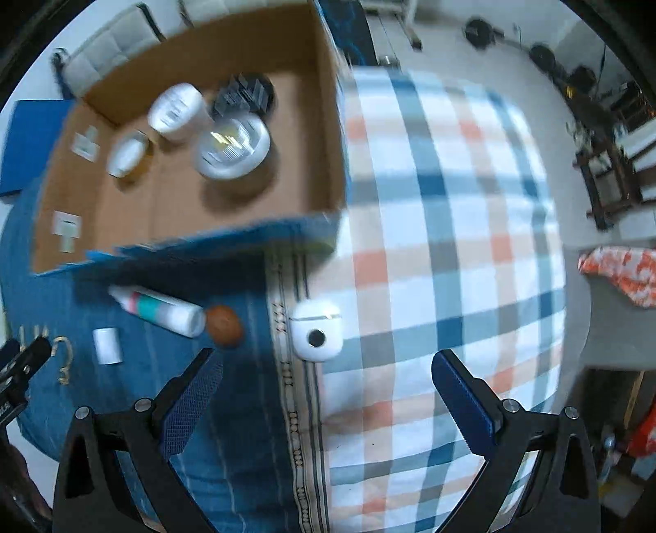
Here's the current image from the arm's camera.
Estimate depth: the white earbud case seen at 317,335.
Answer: 20.3 cm
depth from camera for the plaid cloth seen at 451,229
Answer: 21.9 cm
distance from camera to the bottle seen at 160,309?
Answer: 19.9 cm
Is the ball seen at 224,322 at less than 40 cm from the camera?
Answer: Yes
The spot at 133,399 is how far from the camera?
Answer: 21.8 cm
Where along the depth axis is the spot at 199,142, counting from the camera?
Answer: 17.0 cm
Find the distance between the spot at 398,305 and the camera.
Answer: 21.8 cm
